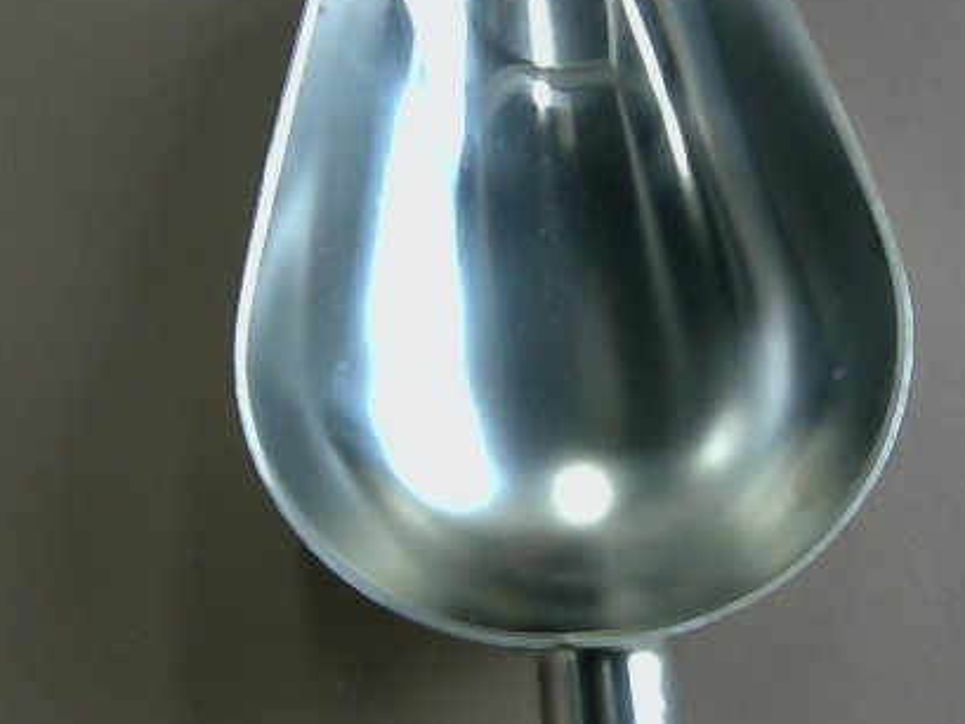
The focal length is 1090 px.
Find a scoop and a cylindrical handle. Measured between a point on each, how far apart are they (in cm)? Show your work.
Scoop: pixel (574, 321), depth: about 17.5 cm
Cylindrical handle: pixel (607, 699), depth: about 14.5 cm
Difference across the image: about 5.0 cm
Depth difference = 17.5 - 14.5 = 3.0 cm
Total distance = sqrt(difference across the image^2 + depth difference^2) = sqrt(5.0^2 + 3.0^2) = 5.8 cm
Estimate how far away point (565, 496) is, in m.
0.16
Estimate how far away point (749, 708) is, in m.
0.18
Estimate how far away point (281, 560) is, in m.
0.19
